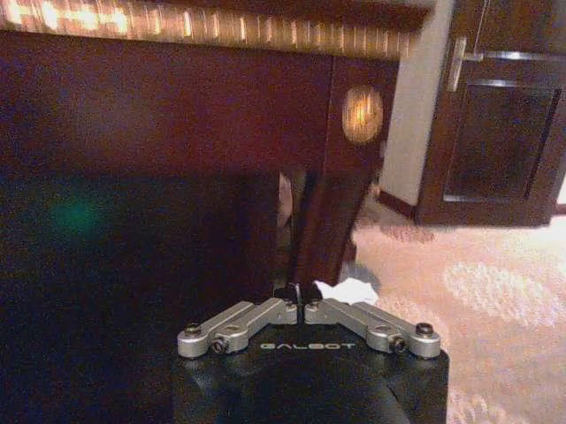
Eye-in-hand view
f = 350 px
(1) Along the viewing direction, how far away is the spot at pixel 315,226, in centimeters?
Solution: 41.1
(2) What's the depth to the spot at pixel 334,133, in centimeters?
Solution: 34.1
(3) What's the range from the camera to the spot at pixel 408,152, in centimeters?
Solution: 214.5
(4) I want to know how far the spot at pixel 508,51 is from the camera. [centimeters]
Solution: 175.2
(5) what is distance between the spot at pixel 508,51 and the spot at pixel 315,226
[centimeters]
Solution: 194.7
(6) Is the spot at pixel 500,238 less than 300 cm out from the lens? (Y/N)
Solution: Y
